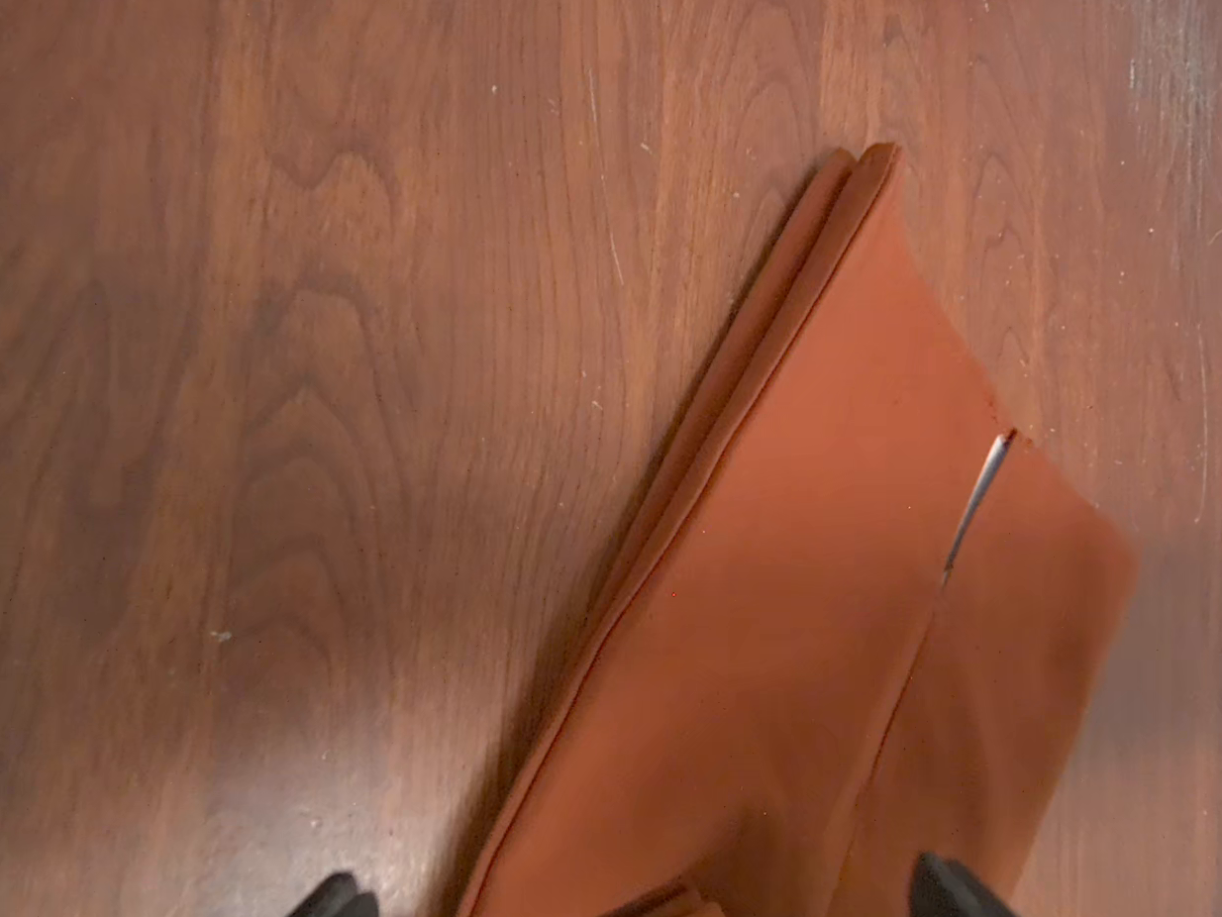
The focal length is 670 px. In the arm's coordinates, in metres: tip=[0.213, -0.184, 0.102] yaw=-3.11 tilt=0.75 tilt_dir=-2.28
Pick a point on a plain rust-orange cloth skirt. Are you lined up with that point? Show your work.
Plain rust-orange cloth skirt: at (826, 701)
Going straight down, the gripper lands at: (466, 735)
Gap right in the picture ≈ 0.124 m
Gap up in the picture ≈ -0.006 m, after correcting for the viewing angle (in raw pixels, the point is above the landing spot)
Picture right, in the arm's axes = (cos(yaw), sin(yaw)) = (cos(-3.11), sin(-3.11)) = (-1.000, -0.032)
Picture up, in the arm's axes = (-sin(yaw), cos(yaw)) = (0.032, -1.000)
Move = gap right * picture right + gap up * picture up = 0.124 * (-1.000, -0.032) + (-0.006) * (0.032, -1.000) = (-0.124, 0.002) m
New position = tip + move = (0.213, -0.184) + (-0.124, 0.002) = (0.089, -0.182) m
Length of the move = sqrt((-0.124)^2 + 0.002^2) = 0.124 m
Lined up (within 0.02 m)? 0.124 >= 0.02, so no
